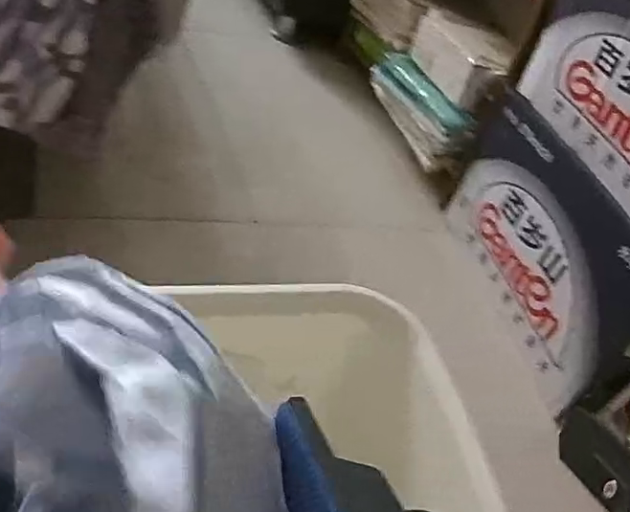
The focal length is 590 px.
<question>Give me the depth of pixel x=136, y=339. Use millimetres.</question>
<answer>approx. 95 mm</answer>
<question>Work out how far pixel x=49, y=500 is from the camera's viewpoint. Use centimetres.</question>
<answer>approx. 8.1 cm</answer>
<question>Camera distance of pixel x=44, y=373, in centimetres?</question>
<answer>approx. 8.3 cm</answer>
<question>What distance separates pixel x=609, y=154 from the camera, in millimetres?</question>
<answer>approx. 639 mm</answer>
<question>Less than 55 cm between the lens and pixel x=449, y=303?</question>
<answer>no</answer>
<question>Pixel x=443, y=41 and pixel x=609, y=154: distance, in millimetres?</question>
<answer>approx. 340 mm</answer>
